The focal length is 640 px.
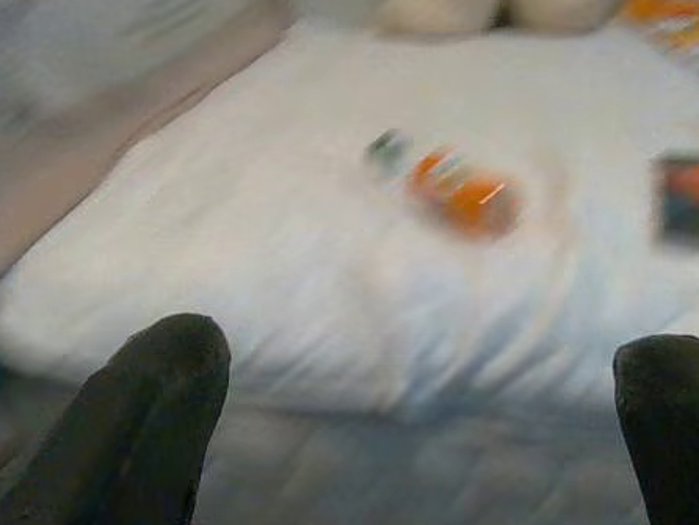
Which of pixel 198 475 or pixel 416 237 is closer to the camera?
pixel 198 475

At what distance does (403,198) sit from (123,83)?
45.6 centimetres

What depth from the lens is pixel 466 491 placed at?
1.670 feet

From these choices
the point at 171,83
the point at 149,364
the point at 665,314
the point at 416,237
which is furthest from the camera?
the point at 171,83

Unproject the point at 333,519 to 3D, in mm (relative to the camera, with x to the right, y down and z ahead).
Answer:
(-14, 224, 545)

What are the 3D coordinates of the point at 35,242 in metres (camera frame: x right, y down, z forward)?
(-0.288, -0.018, 0.597)

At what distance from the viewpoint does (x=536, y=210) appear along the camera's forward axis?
1.980 ft

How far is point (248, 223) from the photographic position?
2.007ft

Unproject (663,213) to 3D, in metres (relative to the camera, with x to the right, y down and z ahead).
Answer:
(0.288, -0.044, 0.580)

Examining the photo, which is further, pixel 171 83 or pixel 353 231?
pixel 171 83

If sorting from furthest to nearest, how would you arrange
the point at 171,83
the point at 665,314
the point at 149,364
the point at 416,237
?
the point at 171,83, the point at 416,237, the point at 665,314, the point at 149,364

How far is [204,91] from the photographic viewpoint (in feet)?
3.279

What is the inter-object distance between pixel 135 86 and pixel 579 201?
24.01 inches

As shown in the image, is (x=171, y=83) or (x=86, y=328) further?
(x=171, y=83)

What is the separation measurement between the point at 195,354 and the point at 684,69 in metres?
1.119

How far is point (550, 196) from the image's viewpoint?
0.626 m

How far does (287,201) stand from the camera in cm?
64.6

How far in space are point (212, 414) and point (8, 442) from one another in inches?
20.25

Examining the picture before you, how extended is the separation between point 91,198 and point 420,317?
0.390 meters

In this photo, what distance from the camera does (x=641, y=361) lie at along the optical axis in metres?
0.094

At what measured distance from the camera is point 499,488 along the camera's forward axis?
502 millimetres

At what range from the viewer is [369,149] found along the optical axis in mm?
742

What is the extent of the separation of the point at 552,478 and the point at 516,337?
4.69 inches
